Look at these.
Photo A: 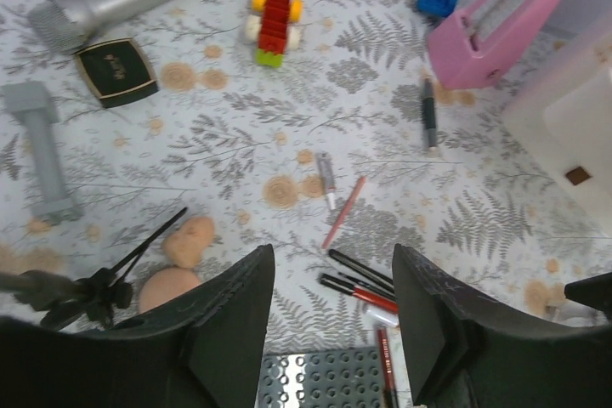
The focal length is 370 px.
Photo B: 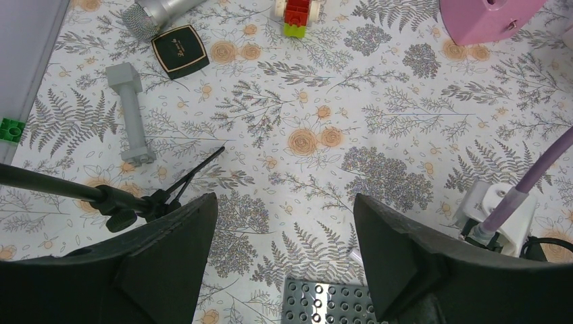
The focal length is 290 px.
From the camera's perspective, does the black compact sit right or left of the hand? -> left
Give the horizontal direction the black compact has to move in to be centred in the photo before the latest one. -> right
